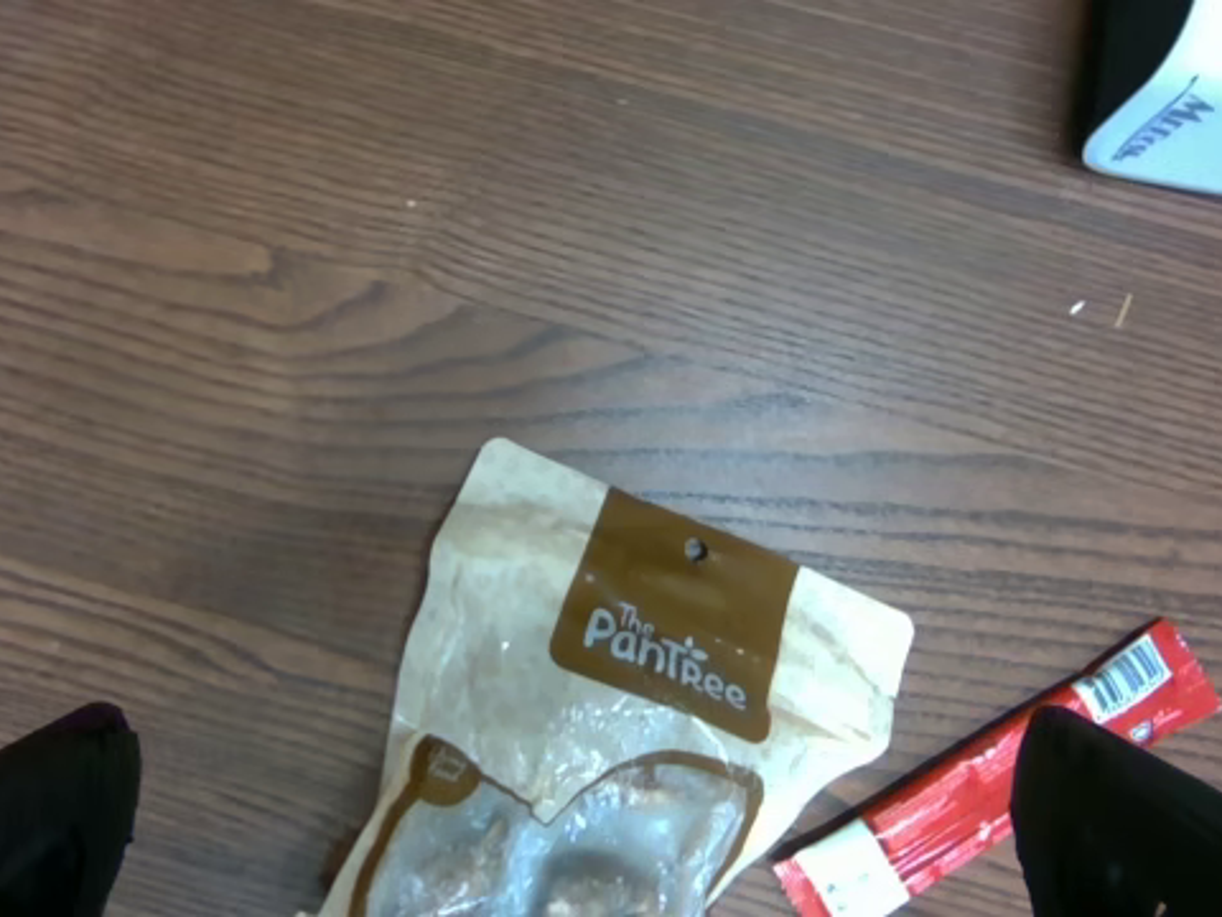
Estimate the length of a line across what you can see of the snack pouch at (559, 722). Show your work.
Real span ≈ 13.4 cm
Edge pixels: (402, 674), (808, 799)
Apparent span = sqrt((808 - 402)^2 + (799 - 674)^2) = 425 px
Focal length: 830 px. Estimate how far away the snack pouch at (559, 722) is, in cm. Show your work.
Distance from the camera = focal length * real span / apparent span = 830 * 13.4 / 425 = 26.2 cm
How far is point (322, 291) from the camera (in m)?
0.282
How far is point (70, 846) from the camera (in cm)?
8.1
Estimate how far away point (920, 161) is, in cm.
29.2
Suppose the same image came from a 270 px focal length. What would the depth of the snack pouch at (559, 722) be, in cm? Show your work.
Distance from the camera = focal length * real span / apparent span = 270 * 13.4 / 425 = 8.5 cm
